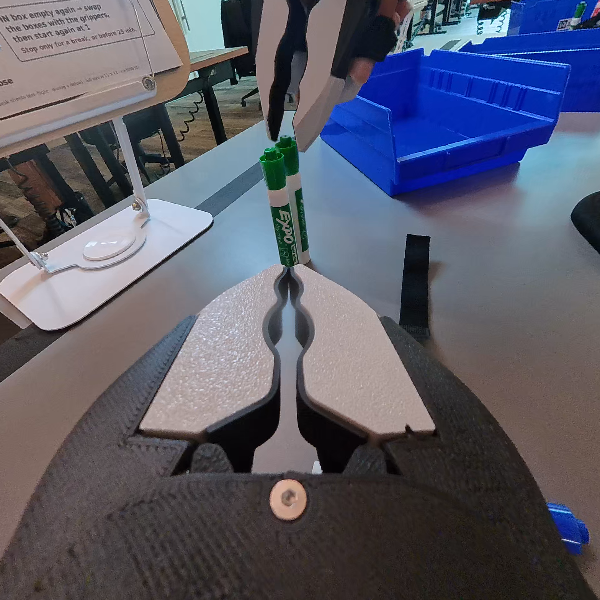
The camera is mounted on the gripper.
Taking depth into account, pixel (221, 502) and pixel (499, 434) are 57 mm apart.
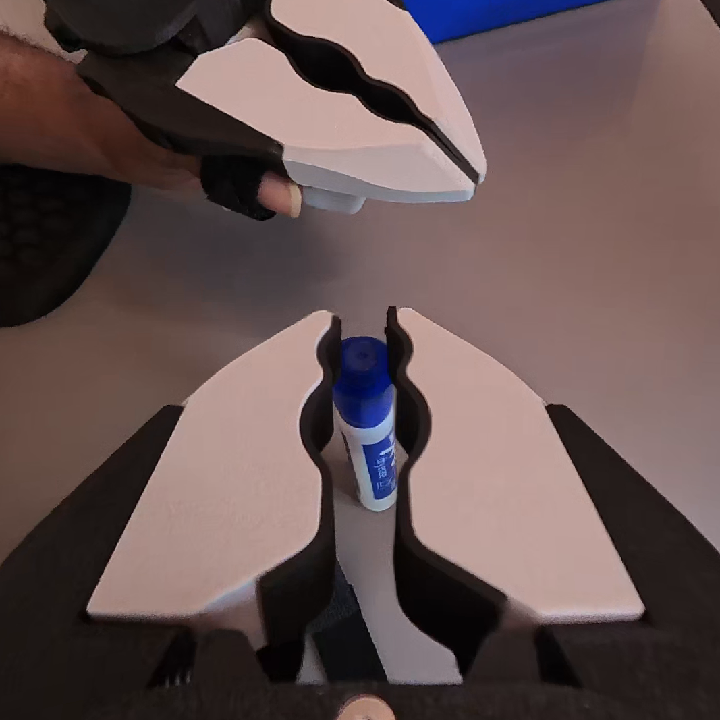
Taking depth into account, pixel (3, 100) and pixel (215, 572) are 294 mm apart.
